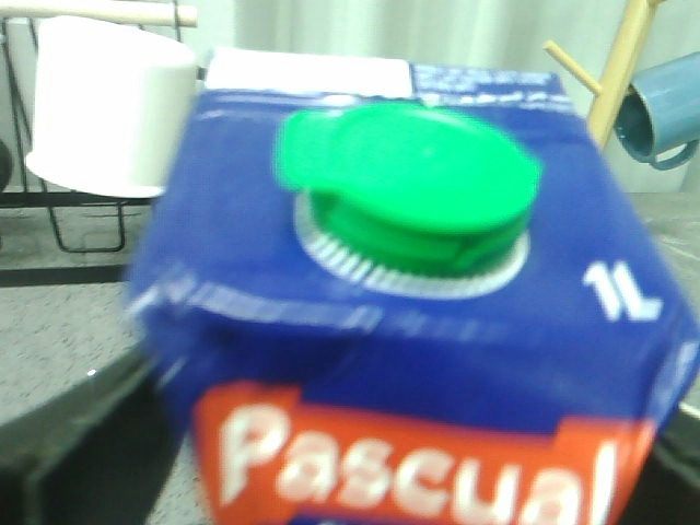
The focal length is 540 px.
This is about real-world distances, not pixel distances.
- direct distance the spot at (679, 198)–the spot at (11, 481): 0.765m
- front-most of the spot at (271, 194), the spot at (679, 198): the spot at (271, 194)
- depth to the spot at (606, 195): 0.065m
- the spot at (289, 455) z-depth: 0.061m
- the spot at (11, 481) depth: 0.058m
